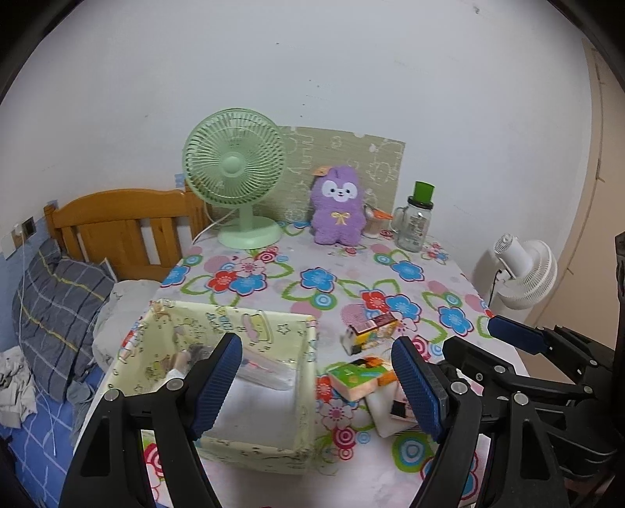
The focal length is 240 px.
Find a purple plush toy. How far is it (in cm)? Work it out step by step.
Pixel: (339, 219)
Edge pixels: (314, 207), (363, 205)
Apparent span = √((363 - 314)² + (207 - 205)²) = 49 px
Actual span ≈ 12.9 cm
Distance from the camera = focal length × actual span / apparent span = 240 × 12.9 / 49 = 63.2 cm
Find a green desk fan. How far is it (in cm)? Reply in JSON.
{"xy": [233, 156], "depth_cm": 39.8}
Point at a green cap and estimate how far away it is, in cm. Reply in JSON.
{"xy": [424, 191], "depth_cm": 53.8}
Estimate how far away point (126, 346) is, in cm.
18.4
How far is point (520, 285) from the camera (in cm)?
62.0
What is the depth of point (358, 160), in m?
0.625
